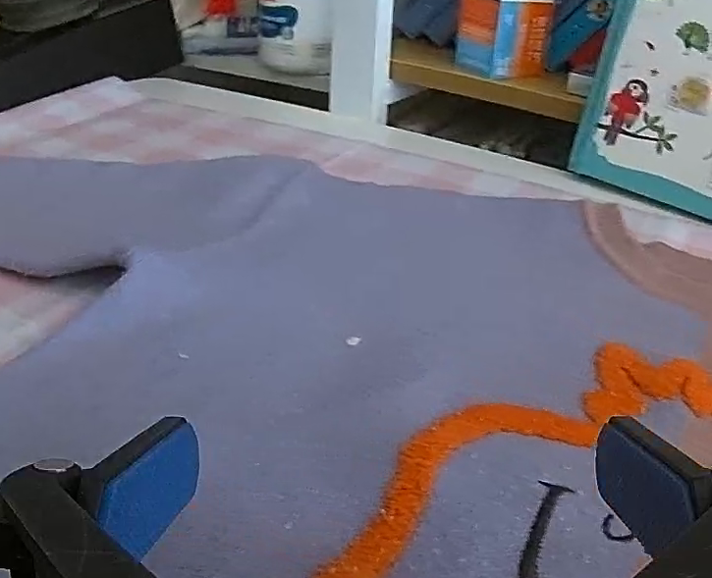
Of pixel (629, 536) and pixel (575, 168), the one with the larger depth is pixel (575, 168).
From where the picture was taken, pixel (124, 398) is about 23 cm away.
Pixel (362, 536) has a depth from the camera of 19 cm.
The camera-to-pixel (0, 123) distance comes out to 48 cm.
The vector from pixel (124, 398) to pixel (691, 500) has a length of 18 cm.
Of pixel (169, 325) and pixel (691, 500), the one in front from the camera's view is pixel (691, 500).
